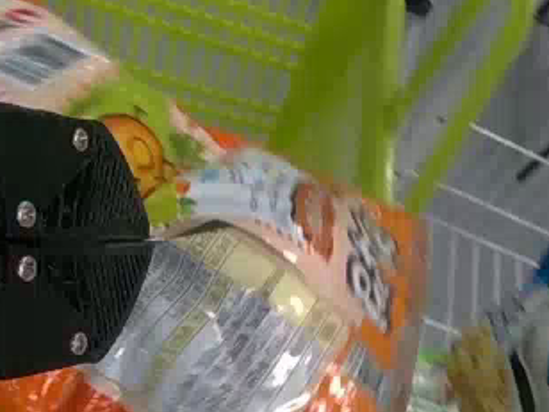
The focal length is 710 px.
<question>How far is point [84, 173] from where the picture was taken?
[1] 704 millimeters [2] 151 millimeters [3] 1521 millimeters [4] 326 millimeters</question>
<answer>2</answer>
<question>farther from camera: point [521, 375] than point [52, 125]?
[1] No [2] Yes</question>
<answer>2</answer>
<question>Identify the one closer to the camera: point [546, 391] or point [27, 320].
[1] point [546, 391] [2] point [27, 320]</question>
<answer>2</answer>
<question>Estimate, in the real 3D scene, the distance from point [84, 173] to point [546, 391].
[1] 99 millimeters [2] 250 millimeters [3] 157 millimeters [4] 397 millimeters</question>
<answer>4</answer>
